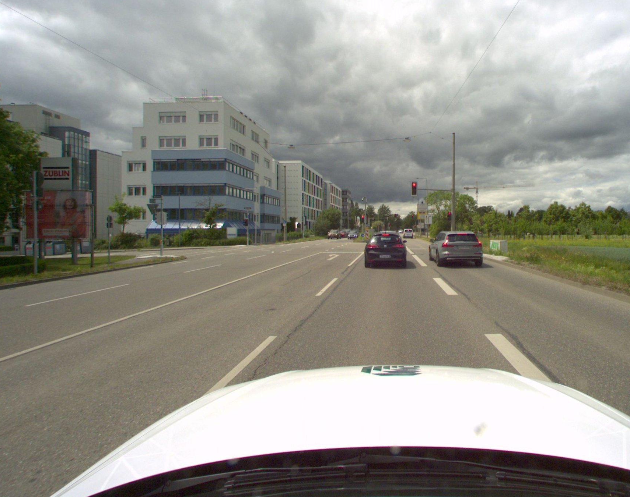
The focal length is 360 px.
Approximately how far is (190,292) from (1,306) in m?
3.79

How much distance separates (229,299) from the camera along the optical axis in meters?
8.72

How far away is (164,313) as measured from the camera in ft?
24.5

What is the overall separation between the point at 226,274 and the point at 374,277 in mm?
5677

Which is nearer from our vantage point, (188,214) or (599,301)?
(599,301)

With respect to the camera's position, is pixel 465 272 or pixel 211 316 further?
pixel 465 272

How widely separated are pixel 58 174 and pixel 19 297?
60.3 feet

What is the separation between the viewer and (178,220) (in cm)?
5805

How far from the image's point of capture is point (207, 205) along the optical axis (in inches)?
2227

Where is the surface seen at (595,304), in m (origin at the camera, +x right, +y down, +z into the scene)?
(5.47, 1.12, 6.12)

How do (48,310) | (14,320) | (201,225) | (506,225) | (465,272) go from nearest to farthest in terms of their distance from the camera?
(14,320) < (48,310) < (465,272) < (201,225) < (506,225)

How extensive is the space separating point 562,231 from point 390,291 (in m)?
72.5

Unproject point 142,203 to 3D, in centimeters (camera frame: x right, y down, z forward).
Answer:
(-2520, -681, 6013)

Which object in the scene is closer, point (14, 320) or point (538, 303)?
point (538, 303)

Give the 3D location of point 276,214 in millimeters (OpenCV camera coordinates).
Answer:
(-7221, -7026, 76407)

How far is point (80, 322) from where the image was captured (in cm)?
733

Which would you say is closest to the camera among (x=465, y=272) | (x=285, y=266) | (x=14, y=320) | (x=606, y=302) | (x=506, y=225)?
(x=606, y=302)

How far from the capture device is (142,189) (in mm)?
64811

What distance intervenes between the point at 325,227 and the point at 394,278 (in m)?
57.9

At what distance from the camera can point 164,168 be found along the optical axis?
200 ft

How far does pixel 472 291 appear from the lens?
817 centimetres

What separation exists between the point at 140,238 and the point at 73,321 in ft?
155

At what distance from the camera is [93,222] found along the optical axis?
85.3 ft
